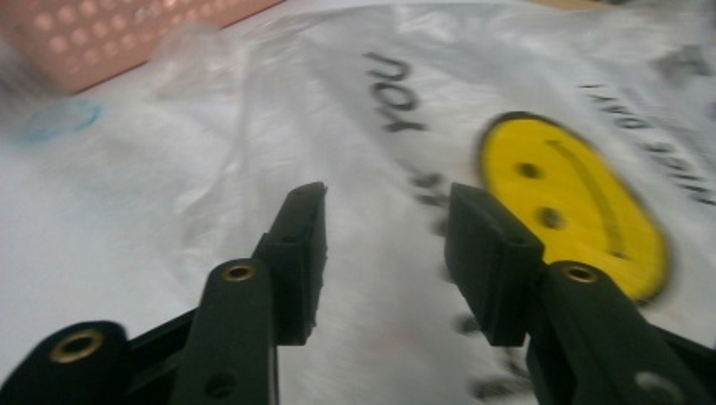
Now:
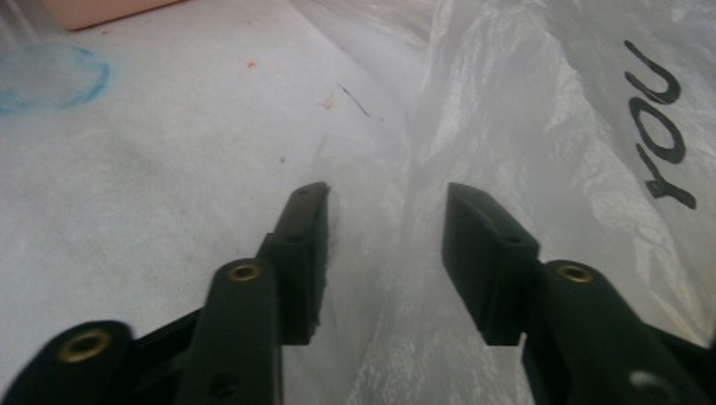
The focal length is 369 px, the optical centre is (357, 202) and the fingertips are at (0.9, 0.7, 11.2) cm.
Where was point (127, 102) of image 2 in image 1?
[113, 121]
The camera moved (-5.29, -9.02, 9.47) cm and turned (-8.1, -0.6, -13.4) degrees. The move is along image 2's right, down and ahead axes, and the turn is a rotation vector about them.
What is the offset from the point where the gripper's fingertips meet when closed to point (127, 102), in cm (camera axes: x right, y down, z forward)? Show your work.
Same point in image 1: (113, 121)
Lens distortion: small
Corrected for the turn = (113, 121) rotated by (8.1, 0.6, 13.4) degrees = (138, 8)
Shift in y = 8 - 102 = -94 px
Pixels from centre = 8 - 202 = -194 px
Depth = (focal length · move down - pixels from centre · move ahead) / shift = (369 · (-9.02) - (-194) · 9.47) / (-94) = (-3328.38 - (-1837.18)) / (-94) = -1491.2 / (-94) = 15.9 cm
Right of the camera = (x - centre x) · depth / focal length = (127 - 357) · 15.9 / 369 = -9.9 cm
Down from the camera = (y - centre y) · depth / focal length = (102 - 202) · 15.9 / 369 = -4.3 cm
Offset = (right, down, depth) - fingertips = (-9.9, -4.3, 15.9) - (0.9, 0.7, 11.2) = (-10.8, -5.0, 4.7) cm
Between the fingers? no
